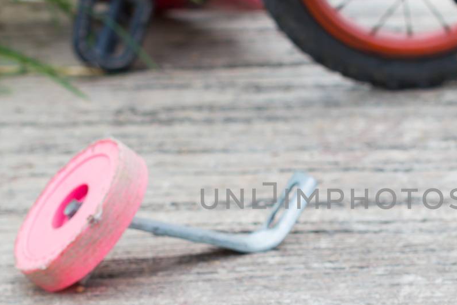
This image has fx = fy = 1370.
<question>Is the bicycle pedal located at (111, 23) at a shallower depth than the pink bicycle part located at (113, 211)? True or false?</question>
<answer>false</answer>
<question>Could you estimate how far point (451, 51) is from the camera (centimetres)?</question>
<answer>102.2 cm</answer>
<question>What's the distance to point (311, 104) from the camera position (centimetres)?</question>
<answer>102.8 cm</answer>
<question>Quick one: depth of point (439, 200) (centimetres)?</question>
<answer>88.8 cm</answer>
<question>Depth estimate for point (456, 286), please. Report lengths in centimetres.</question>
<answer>80.1 cm</answer>
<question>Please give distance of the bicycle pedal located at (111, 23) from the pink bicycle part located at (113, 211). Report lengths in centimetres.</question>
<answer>33.0 cm</answer>
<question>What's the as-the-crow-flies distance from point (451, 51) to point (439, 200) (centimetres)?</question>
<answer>17.4 cm</answer>
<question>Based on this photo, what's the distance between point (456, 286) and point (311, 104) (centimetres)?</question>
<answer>27.2 cm</answer>
